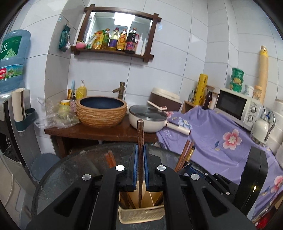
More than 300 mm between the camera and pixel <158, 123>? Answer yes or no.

Yes.

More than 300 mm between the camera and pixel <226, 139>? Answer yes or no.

Yes.

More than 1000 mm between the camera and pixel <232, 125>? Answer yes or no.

No.

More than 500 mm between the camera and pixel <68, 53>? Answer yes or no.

Yes.

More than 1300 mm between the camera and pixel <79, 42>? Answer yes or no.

No.

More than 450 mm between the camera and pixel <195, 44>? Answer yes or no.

Yes.

